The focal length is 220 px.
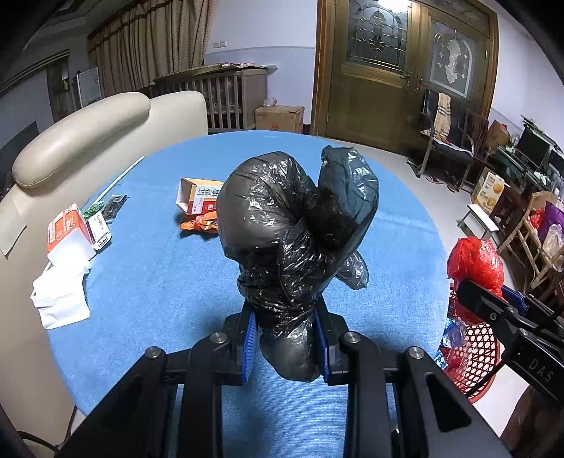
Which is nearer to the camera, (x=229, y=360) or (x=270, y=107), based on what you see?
(x=229, y=360)

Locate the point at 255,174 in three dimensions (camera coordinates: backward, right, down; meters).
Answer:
(-0.095, -0.011, -0.031)

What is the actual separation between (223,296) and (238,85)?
2.099 metres

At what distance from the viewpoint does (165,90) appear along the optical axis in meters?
1.737

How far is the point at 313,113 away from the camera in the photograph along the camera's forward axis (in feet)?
7.422

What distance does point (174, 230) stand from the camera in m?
0.348

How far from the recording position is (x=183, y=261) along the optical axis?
11.88 inches

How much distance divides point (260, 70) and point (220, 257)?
2.397 m

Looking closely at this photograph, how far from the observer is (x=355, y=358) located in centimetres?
6.5

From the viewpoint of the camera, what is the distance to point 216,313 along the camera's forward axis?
0.812ft

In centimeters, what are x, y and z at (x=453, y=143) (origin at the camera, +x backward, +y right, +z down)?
(-174.6, 203.8, -116.4)

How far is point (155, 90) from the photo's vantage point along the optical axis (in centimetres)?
174.3

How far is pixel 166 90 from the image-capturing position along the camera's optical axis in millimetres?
1730

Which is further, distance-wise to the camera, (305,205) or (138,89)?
(138,89)

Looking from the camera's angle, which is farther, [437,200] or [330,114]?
[330,114]

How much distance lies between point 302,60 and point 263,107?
2.524 ft

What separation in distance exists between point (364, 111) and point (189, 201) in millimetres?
2598

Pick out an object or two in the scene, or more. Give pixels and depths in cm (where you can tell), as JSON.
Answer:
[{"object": "open orange-and-white box", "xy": [197, 198], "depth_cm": 31.5}, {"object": "white carton", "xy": [71, 232]}, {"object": "crumpled black plastic bag", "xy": [289, 232], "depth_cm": 9.1}, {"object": "orange wrapper", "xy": [200, 225], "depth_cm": 32.9}, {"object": "red bag", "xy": [475, 260]}, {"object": "blue table", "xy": [169, 282], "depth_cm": 27.6}]
